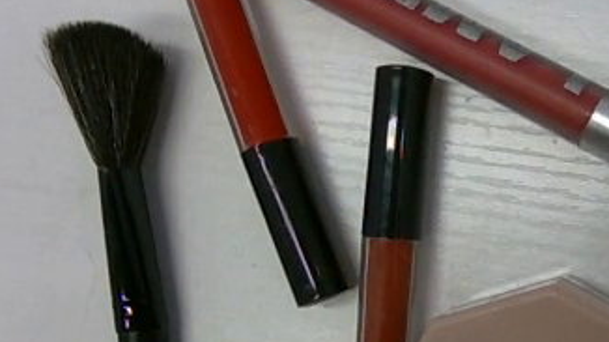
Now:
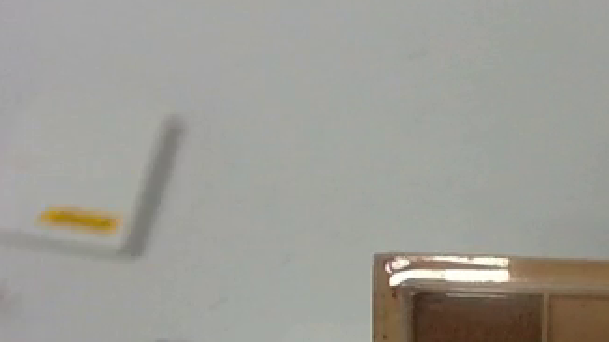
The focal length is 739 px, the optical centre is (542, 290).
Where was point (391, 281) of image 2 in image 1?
moved
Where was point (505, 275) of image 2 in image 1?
moved
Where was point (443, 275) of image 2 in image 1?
moved
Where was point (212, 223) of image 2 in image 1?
out of view
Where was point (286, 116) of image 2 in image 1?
out of view
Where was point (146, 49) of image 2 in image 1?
out of view
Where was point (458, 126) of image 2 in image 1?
out of view
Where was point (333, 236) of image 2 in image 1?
out of view
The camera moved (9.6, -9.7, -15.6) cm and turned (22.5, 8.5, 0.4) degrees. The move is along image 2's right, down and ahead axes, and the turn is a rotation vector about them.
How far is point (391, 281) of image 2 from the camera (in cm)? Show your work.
Same point in image 1: it moved, so can't triangulate
Estimated depth ≈ 14.8 cm
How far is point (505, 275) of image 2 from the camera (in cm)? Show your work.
Same point in image 1: it moved, so can't triangulate
Estimated depth ≈ 14.8 cm
